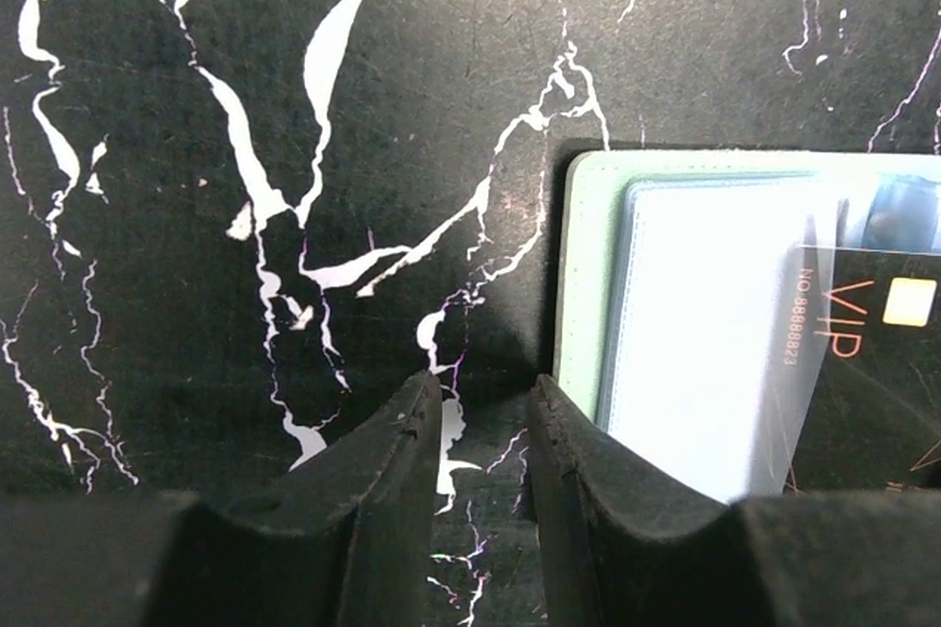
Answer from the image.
**Question:** Horizontal alignment with the card requires moving which way, left or right?
**Answer:** right

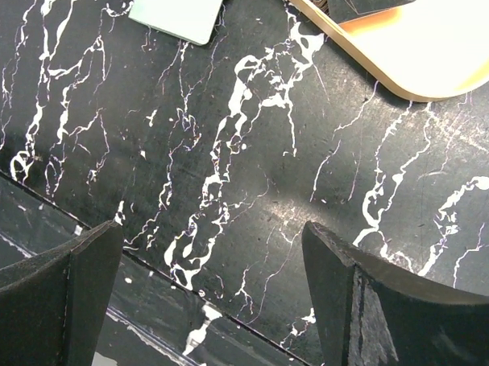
**Question:** Horizontal alignment with the tan oval tray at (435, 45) requires moving which way, left or right?
**Answer:** right

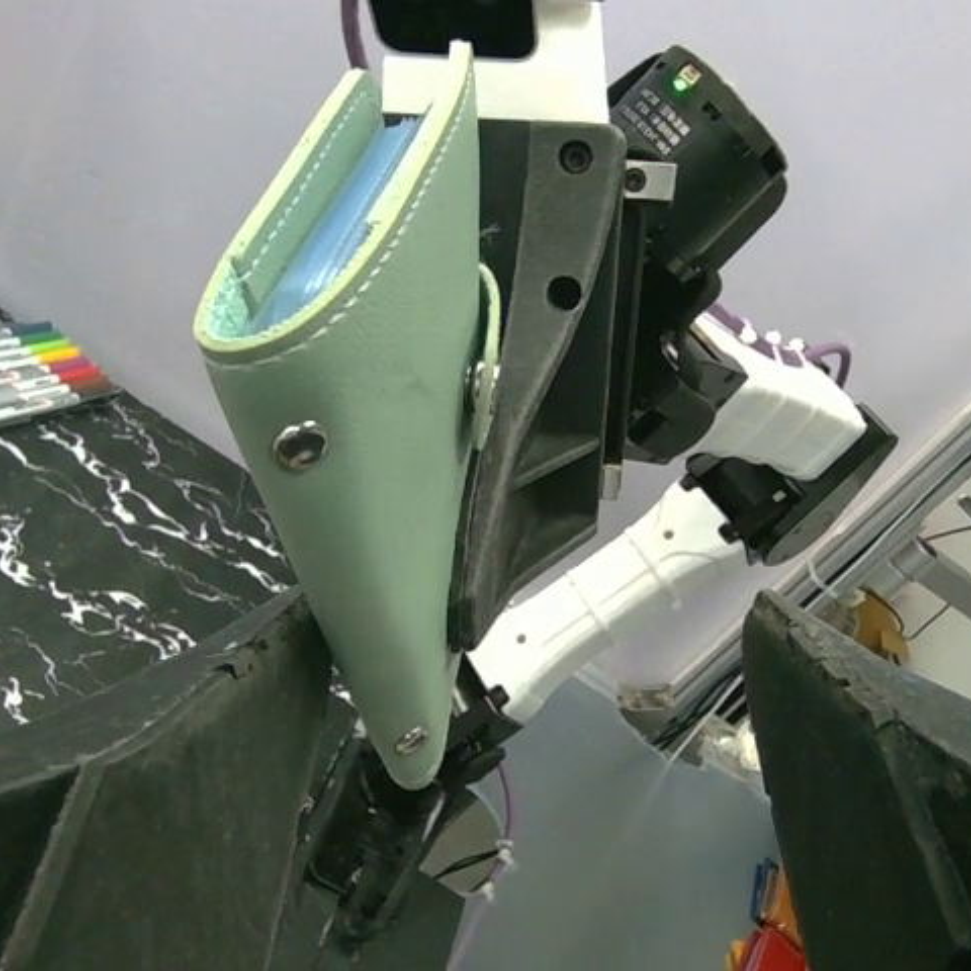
**Question:** Horizontal alignment with the pale green leather at (357, 369) requires moving which way, left or right?
**Answer:** left

